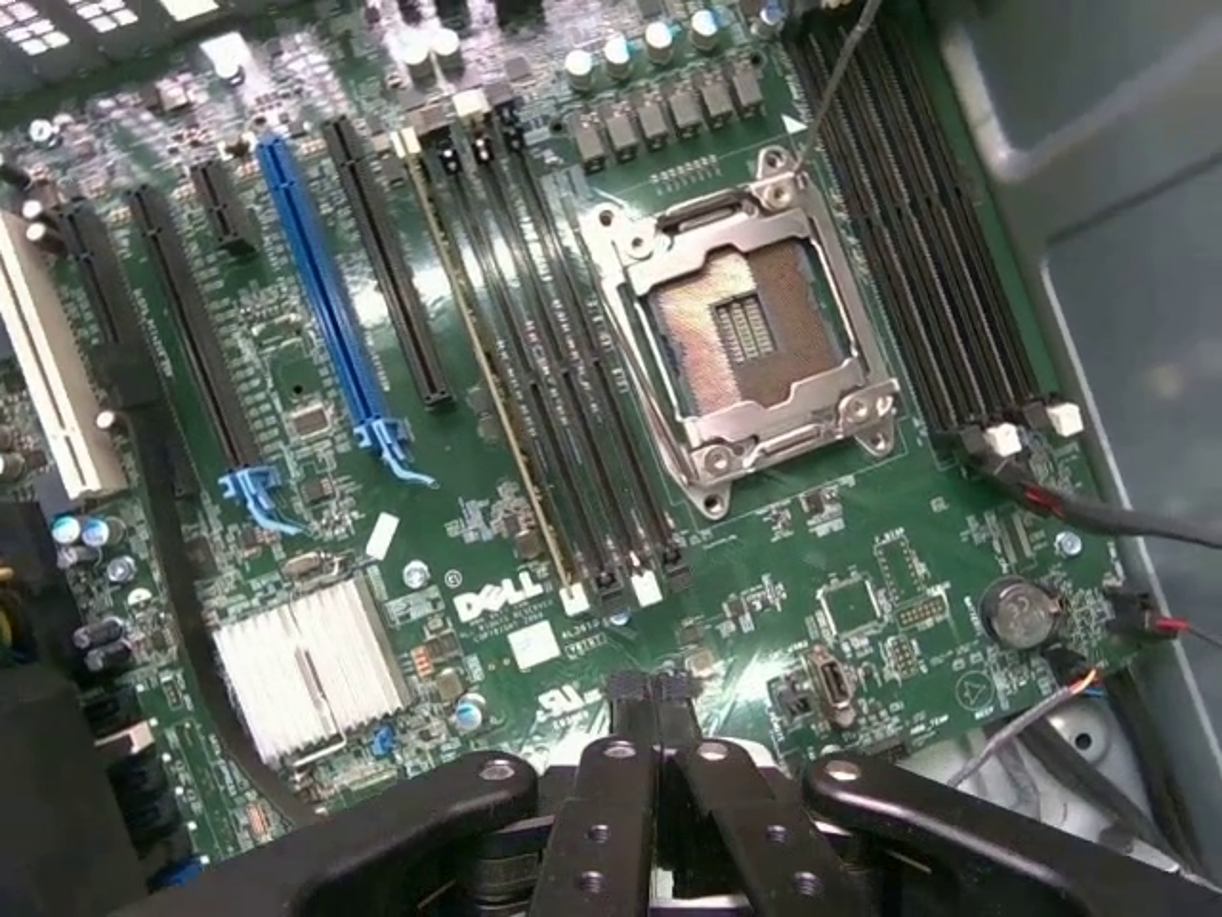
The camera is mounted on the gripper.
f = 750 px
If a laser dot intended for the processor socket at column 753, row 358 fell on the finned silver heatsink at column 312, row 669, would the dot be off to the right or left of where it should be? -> Left
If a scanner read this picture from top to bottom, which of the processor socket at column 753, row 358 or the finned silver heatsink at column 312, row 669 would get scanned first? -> The processor socket
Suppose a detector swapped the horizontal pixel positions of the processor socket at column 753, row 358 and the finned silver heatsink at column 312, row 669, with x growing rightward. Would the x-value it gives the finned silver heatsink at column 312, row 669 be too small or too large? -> Too large
